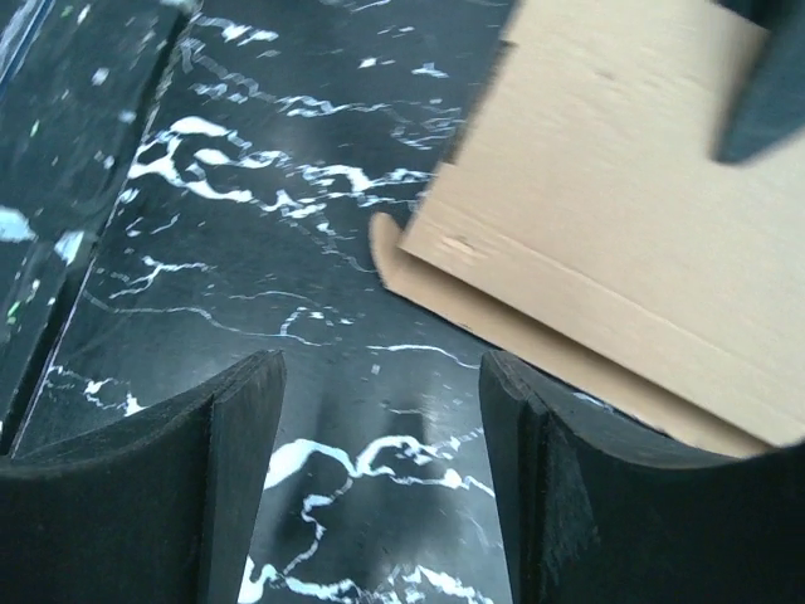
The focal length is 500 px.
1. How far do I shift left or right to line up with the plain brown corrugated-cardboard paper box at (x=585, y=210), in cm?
right by 8.1 cm
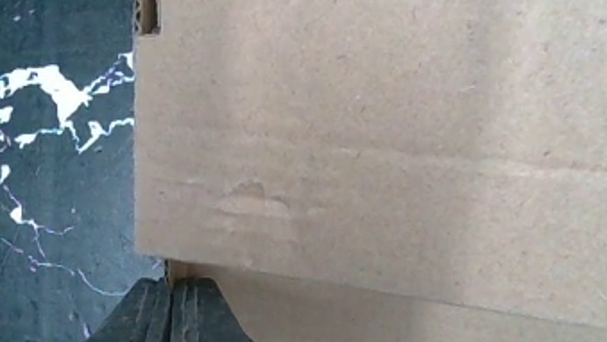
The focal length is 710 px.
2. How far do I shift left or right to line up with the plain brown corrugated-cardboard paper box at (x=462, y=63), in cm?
right by 4.7 cm
